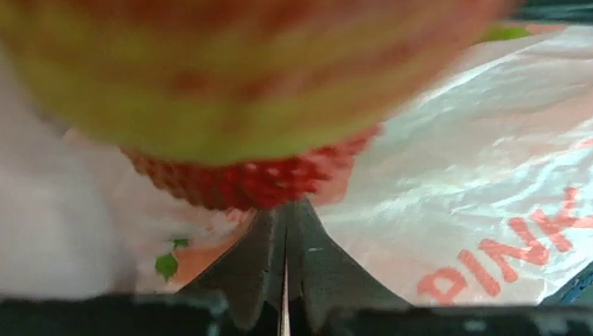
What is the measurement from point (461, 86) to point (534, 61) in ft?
0.136

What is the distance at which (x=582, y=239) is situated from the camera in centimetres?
25.0

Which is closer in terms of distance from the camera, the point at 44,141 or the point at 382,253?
the point at 44,141

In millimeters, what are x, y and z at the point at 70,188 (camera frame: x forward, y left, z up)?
(178, 78, -7)

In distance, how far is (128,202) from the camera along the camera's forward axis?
183 mm

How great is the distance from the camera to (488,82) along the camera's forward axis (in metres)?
0.238

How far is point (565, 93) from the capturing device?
244 mm

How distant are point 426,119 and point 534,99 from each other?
2.21 inches

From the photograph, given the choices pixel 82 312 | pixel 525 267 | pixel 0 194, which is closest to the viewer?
pixel 82 312

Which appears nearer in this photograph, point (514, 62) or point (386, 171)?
point (386, 171)

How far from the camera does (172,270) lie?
0.626ft

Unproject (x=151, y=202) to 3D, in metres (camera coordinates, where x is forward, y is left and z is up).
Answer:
(0.184, 0.052, -0.012)

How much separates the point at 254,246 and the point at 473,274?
16.0 centimetres

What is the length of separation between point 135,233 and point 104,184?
21mm

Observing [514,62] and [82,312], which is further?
[514,62]

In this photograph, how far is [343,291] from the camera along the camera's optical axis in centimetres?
8.1

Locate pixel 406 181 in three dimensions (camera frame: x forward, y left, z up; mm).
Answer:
(221, -47, -5)

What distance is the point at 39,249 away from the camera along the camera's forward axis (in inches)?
6.98

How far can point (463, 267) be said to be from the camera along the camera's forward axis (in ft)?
0.758

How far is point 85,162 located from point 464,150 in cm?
15.7

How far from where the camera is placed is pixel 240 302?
0.076m

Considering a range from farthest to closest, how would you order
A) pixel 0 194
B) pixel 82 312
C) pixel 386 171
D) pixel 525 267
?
pixel 525 267 > pixel 386 171 > pixel 0 194 > pixel 82 312

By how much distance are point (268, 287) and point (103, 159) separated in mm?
115
